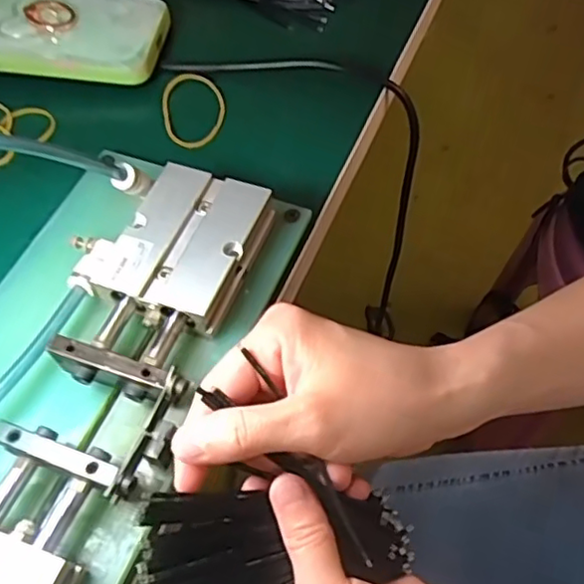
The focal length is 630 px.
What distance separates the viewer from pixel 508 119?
1365 millimetres

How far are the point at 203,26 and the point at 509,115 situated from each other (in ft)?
3.61

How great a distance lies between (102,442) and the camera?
0.869 feet

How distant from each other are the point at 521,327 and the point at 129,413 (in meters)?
0.17

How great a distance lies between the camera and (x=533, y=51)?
144.1 centimetres

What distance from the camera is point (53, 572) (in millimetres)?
219

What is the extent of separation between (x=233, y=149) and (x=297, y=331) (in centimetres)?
15.6

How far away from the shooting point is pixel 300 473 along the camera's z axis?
243 millimetres

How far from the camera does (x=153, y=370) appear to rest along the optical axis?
25.9cm

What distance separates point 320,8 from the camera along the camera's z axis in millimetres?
425

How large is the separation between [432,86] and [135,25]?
1.04 metres

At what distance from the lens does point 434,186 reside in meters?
1.27

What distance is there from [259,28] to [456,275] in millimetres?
828

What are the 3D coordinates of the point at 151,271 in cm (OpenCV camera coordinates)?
(-6.1, -0.8, 28.8)

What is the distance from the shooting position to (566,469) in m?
0.45

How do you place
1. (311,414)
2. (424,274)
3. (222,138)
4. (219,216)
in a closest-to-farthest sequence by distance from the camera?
(311,414) → (219,216) → (222,138) → (424,274)

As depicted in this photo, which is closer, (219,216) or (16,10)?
(219,216)

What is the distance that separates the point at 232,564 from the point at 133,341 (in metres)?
0.11

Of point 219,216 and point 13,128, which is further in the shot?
point 13,128

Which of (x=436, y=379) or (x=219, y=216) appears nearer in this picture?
(x=436, y=379)

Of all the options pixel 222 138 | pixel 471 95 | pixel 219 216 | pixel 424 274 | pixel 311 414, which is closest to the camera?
pixel 311 414

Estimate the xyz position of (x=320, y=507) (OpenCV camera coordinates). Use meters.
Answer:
(0.011, 0.083, 0.237)

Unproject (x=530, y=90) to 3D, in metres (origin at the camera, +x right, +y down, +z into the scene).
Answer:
(0.533, -0.449, 1.397)
